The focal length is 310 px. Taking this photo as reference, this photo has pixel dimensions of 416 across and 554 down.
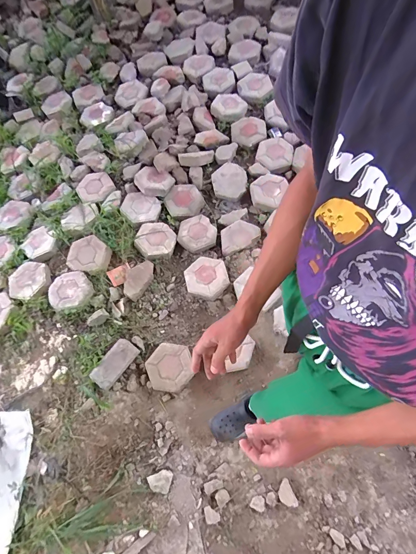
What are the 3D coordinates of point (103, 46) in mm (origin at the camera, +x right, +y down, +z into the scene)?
(-734, -1617, 2200)

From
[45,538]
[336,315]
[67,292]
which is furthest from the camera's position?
[67,292]

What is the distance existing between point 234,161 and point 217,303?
32.73 inches

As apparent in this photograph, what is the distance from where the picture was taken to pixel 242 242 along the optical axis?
1556mm

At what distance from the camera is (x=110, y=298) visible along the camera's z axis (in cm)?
147.1

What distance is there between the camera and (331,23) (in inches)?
8.61

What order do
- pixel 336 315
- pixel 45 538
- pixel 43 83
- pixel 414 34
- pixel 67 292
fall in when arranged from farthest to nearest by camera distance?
pixel 43 83 > pixel 67 292 > pixel 45 538 > pixel 336 315 > pixel 414 34

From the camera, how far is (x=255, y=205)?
1.651 m

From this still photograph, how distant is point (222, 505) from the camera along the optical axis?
47.56 inches

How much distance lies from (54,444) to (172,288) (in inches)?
31.64

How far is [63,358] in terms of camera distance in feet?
4.497

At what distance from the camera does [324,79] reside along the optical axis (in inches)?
9.67

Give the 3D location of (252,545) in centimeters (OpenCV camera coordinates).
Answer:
(16.3, 99.0, 115.4)

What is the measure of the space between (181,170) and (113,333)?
961 mm

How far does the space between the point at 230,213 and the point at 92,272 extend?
0.755 metres

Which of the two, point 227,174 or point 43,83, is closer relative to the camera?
point 227,174

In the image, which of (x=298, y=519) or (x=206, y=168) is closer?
(x=298, y=519)

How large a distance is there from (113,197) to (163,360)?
0.902 meters

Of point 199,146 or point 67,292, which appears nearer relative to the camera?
point 67,292

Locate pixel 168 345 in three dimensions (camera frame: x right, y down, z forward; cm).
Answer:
(-17.3, 30.0, 137.7)

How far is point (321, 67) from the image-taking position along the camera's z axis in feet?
0.791

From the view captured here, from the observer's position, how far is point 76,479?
1.203 meters

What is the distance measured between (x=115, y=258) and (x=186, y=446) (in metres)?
0.920
